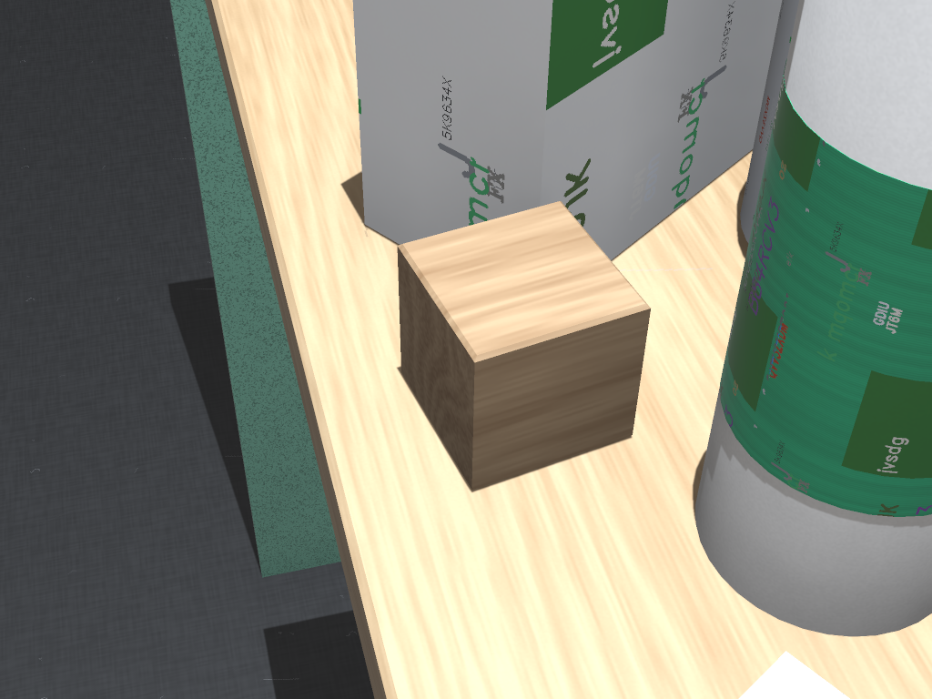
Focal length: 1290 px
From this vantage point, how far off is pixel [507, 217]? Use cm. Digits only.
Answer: 31.0
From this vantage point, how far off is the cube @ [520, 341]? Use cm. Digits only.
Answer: 27.8
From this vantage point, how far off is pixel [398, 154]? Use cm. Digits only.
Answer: 34.8
